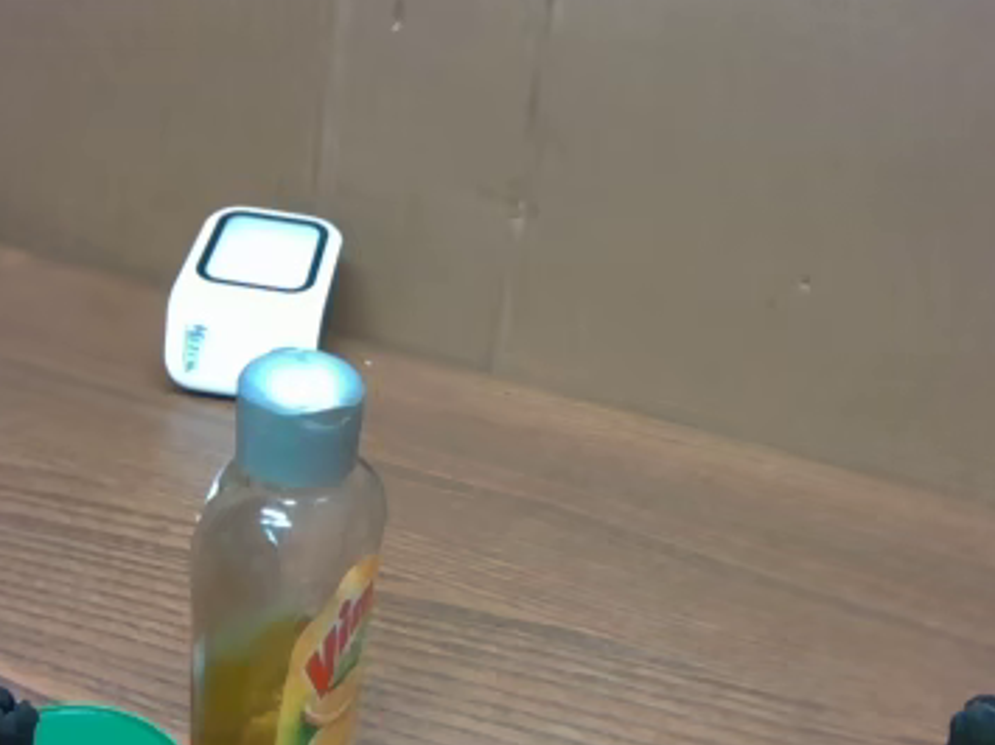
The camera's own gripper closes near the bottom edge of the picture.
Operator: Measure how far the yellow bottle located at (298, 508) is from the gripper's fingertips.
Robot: approximately 138mm
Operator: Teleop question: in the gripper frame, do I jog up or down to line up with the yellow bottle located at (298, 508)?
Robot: down
